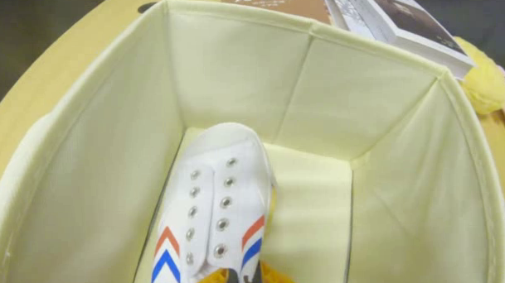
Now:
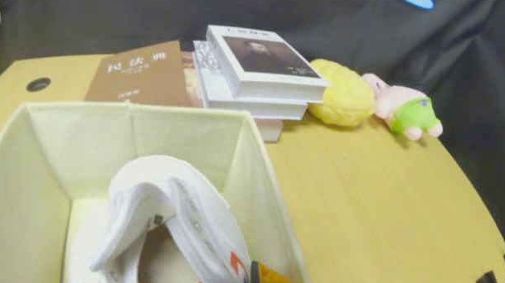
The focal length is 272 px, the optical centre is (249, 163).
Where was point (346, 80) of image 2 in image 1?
[486, 65]
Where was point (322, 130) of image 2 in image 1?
hidden
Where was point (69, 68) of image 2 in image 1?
out of view
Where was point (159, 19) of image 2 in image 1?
out of view
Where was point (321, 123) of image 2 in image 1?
hidden
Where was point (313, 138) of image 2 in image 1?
hidden
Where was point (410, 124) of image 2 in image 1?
out of view
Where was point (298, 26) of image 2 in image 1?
out of view
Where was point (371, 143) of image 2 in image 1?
[494, 139]
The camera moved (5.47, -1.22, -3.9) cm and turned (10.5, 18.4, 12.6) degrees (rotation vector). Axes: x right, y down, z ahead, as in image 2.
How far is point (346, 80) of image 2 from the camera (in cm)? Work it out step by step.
Same point in image 1: (486, 65)
Lens distortion: too large to triangulate
Depth ≈ 47.9 cm
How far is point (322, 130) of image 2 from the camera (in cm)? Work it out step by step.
Same point in image 1: hidden, so can't triangulate
Depth ≈ 51.4 cm
